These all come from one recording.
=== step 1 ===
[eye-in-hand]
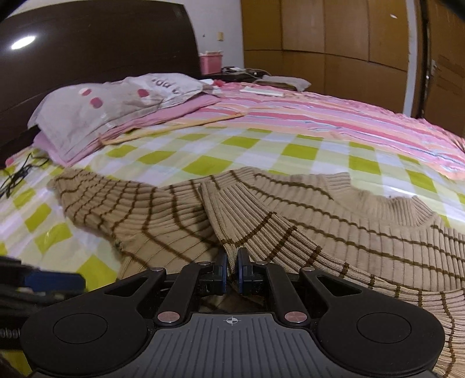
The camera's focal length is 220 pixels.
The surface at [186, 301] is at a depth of 6.4 centimetres.
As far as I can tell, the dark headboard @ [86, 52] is 59.8 centimetres from the camera.
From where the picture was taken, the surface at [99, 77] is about 70.3 centimetres away.
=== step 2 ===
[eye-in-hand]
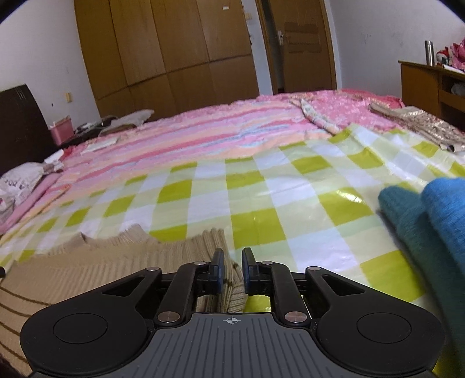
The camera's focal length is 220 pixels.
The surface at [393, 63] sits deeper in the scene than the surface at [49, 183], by 66.4 centimetres.
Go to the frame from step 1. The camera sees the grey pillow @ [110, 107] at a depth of 46.6 centimetres.
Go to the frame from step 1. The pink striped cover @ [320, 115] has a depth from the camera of 60.0 centimetres.
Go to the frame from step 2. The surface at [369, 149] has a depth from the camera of 34.1 centimetres.
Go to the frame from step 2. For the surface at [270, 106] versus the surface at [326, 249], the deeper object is the surface at [270, 106].
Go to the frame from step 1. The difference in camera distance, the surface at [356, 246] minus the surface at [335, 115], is -44.4 centimetres.
